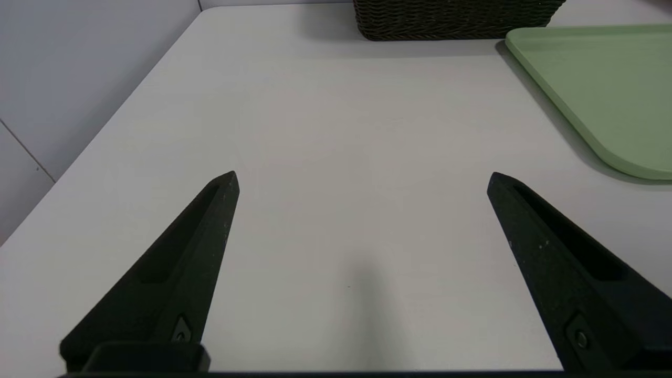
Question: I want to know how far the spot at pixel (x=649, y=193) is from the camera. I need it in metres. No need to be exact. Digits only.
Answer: 0.23

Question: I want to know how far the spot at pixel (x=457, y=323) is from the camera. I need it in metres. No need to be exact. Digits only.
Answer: 0.18

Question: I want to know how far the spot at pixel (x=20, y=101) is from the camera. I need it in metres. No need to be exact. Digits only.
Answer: 0.26

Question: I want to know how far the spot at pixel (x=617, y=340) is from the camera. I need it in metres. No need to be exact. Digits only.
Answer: 0.06

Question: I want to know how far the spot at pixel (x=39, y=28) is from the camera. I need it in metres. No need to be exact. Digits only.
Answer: 0.27

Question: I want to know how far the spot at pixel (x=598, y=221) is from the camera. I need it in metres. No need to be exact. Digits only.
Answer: 0.22

